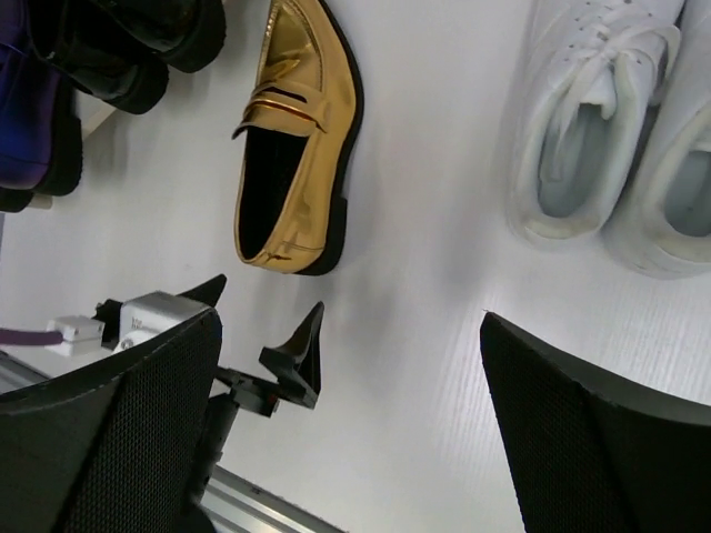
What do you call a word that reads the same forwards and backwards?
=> A word that reads the same both ways is called a palindrome.
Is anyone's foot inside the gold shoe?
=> No, the gold shoe is empty.
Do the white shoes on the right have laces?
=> Yes, the white shoes have laces.
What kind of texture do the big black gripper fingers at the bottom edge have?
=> A fine mesh-like texture
Of the white sneakers near (589, 122) and pixel (687, 137), which one is farther from the camera?
=> the white sneakers near (589, 122)
Any idea how far the white sneakers near (589, 122) is from pixel (307, 470) in millimetres? A rough figure will do.
=> 415 mm
